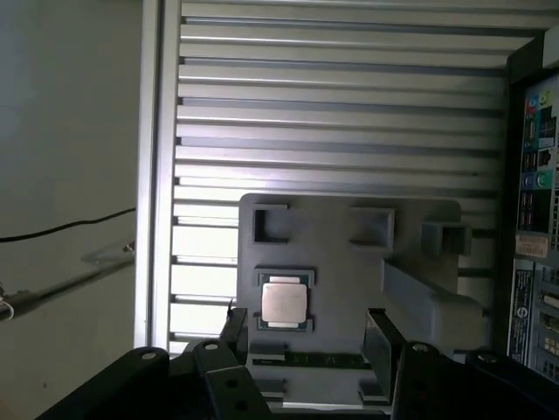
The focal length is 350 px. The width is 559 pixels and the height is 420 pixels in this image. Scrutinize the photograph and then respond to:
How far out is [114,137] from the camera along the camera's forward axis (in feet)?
3.90

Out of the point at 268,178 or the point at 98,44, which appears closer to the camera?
the point at 268,178

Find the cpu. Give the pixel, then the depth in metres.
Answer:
[286,304], 0.326 metres

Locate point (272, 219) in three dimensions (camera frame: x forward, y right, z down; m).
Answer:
(0.338, -0.007, 0.005)

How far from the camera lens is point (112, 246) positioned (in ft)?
3.91

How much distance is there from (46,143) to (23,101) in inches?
6.55

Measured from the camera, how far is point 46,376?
1.22 meters

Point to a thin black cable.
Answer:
(61, 227)

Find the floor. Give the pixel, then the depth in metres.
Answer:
(71, 132), 1.191 metres

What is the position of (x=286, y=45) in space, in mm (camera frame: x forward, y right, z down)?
(338, 6, -166)

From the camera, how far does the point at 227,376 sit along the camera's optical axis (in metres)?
0.09

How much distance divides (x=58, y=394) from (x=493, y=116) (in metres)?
1.53

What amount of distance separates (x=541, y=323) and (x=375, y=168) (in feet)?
0.67

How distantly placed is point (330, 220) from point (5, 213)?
1.33 m

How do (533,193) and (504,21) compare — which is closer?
(533,193)

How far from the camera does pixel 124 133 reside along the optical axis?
118.6cm

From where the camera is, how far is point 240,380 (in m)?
0.09

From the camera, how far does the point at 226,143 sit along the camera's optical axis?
34.4cm

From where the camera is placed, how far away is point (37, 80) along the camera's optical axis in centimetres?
118.6

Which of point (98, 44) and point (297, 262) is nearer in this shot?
point (297, 262)
